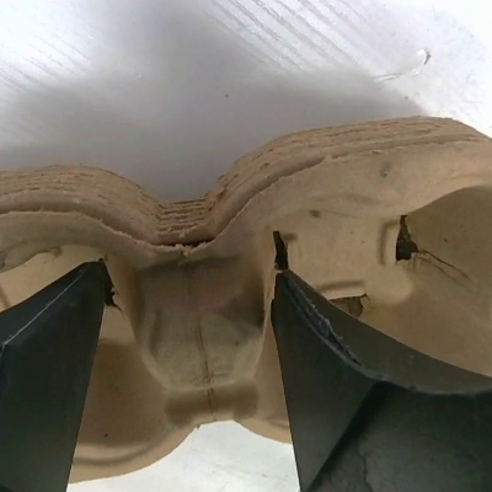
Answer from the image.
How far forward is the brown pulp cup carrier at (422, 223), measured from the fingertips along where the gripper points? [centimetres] 2.5
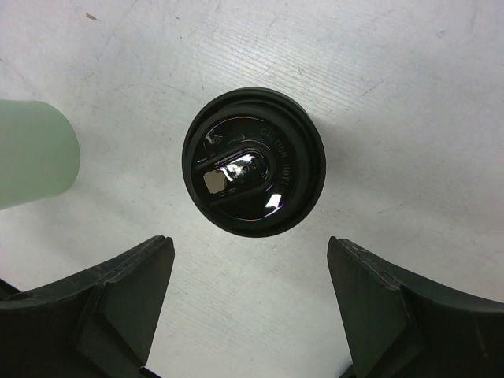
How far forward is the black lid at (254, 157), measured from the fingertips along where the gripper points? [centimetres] 4.1
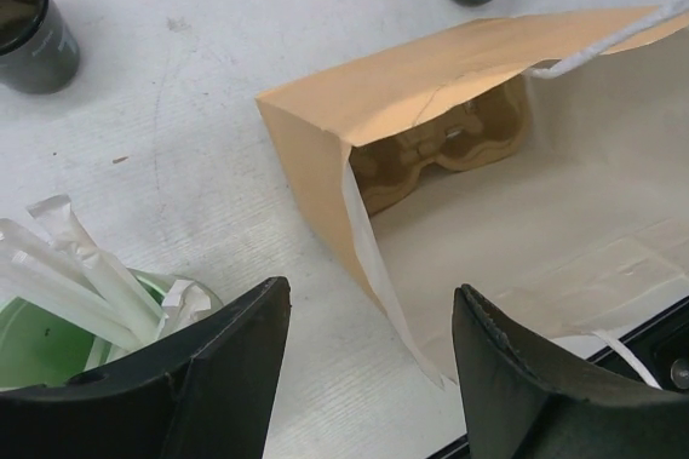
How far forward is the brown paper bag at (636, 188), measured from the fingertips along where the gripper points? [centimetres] 13.8
